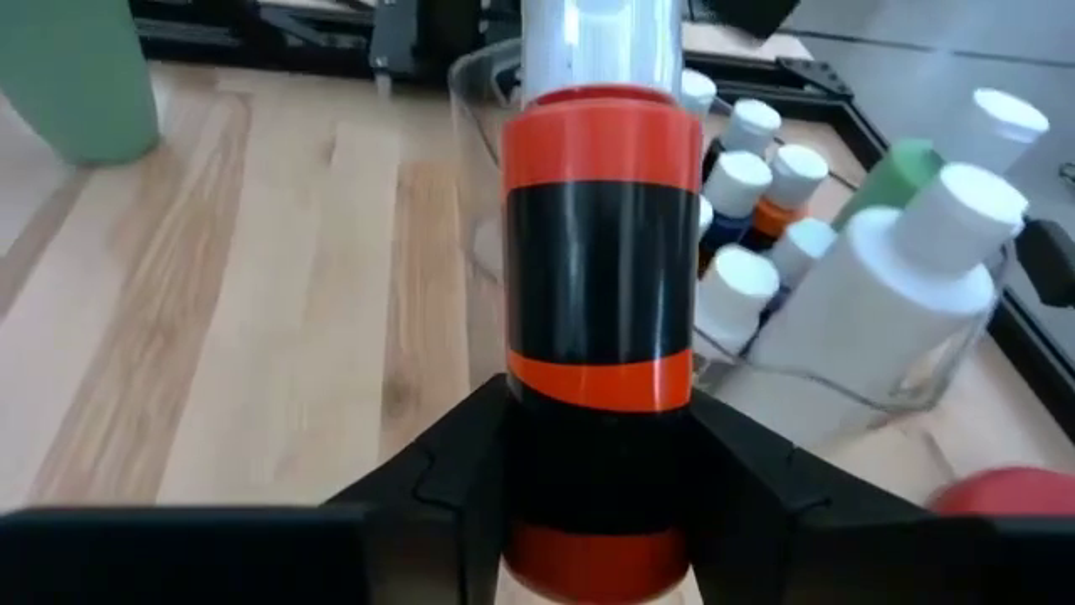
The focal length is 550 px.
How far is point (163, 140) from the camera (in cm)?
35.7
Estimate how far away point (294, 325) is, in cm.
28.7
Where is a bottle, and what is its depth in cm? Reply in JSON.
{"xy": [897, 288], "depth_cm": 16.9}
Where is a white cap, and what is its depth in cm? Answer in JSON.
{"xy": [741, 177], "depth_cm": 25.7}
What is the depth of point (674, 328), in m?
0.083
